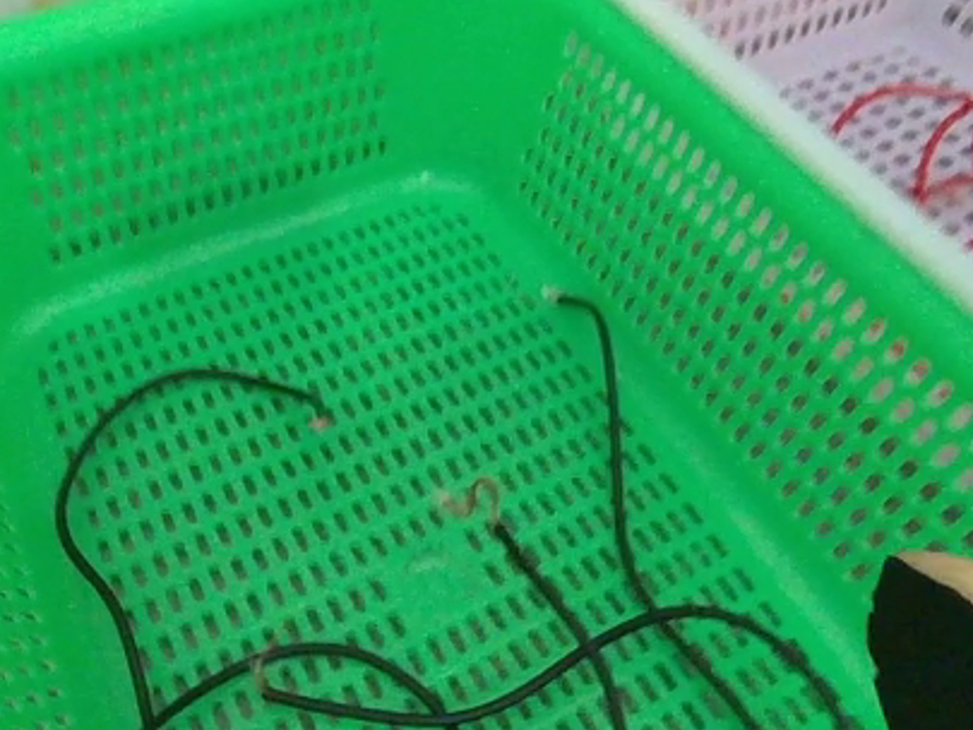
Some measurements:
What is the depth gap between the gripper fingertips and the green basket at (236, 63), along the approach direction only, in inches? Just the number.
9.9
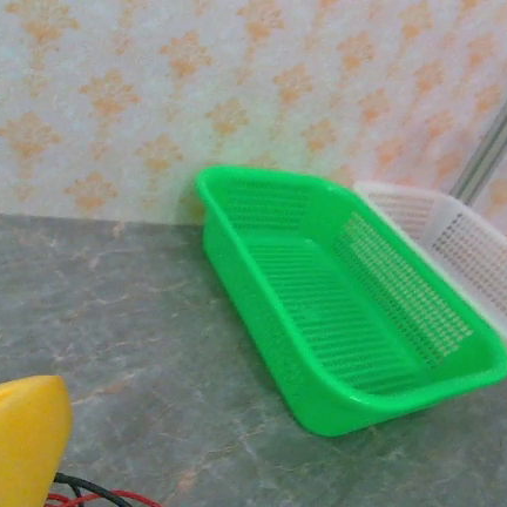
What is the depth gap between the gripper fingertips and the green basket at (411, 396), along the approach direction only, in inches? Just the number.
8.2
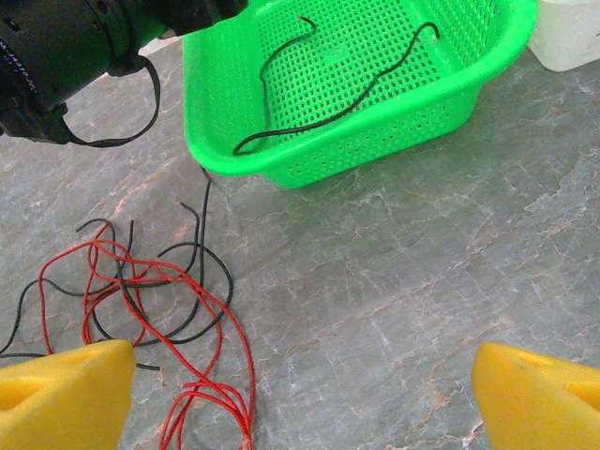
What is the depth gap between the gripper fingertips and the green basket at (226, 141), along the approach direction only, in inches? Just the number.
9.9
